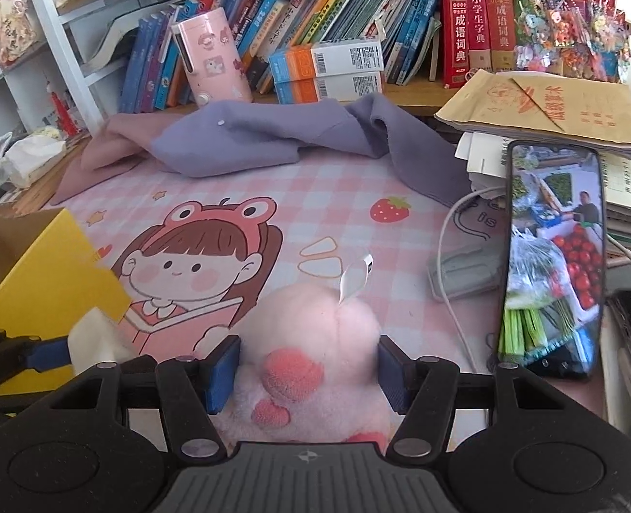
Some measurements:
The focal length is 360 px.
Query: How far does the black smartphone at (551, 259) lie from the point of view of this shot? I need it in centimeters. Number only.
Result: 20
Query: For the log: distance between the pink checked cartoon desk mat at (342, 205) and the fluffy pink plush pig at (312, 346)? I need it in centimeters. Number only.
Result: 25
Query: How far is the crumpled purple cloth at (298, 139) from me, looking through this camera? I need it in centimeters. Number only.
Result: 41
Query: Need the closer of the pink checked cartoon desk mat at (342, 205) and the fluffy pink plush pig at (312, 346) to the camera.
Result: fluffy pink plush pig
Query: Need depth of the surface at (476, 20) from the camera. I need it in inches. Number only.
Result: 14
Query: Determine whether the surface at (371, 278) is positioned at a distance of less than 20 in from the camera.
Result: yes
